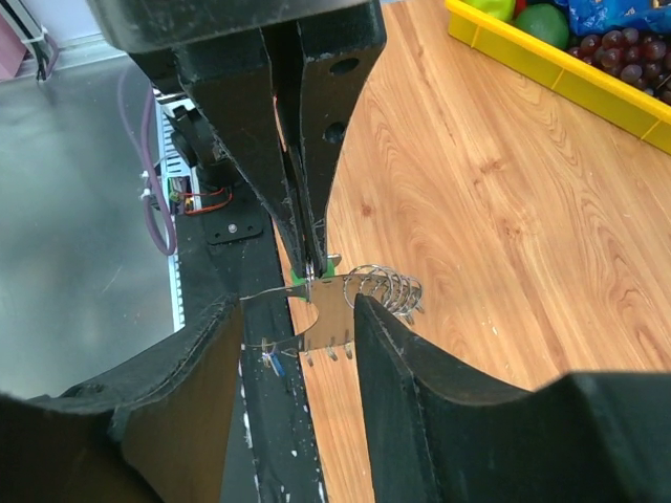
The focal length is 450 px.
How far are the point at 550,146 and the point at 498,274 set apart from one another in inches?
7.66

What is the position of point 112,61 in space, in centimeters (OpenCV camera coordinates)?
(-34.1, -29.1, 65.7)

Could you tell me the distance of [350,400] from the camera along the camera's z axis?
1.534ft

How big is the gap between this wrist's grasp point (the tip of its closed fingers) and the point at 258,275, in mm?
376

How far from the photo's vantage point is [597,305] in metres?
0.508

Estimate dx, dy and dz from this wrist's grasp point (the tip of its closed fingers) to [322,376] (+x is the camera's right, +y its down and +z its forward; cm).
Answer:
(0.4, 11.5, 32.8)

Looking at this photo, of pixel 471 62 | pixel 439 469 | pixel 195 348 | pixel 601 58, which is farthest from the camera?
pixel 471 62

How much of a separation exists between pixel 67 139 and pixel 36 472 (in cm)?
68.2

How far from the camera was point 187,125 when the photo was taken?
16.97 inches

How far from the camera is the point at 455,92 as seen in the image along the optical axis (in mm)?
626

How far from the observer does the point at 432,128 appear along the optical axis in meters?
0.603

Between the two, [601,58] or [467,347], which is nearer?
[467,347]

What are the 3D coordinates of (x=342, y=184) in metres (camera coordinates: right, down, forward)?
(0.007, -0.084, 0.570)

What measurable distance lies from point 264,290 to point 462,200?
263mm

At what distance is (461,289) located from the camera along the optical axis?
51.5 centimetres

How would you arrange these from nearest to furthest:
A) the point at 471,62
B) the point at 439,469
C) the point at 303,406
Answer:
the point at 439,469 < the point at 303,406 < the point at 471,62

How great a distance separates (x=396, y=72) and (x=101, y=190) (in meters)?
0.437

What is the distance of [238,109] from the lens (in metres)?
0.116

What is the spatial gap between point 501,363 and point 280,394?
0.233 m

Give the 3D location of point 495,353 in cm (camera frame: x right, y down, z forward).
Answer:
(16.7, 10.7, 48.7)

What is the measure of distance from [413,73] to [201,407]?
634 mm

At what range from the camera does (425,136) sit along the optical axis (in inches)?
23.56

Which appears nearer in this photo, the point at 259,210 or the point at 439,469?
the point at 439,469

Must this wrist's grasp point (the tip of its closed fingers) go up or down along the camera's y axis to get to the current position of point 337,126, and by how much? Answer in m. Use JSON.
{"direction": "up", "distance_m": 0.056}

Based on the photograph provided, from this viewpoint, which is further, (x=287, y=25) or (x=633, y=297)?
(x=633, y=297)

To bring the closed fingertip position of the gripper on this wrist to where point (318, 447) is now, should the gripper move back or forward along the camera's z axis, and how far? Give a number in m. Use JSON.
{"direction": "forward", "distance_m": 0.302}

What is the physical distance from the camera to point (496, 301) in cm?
51.0
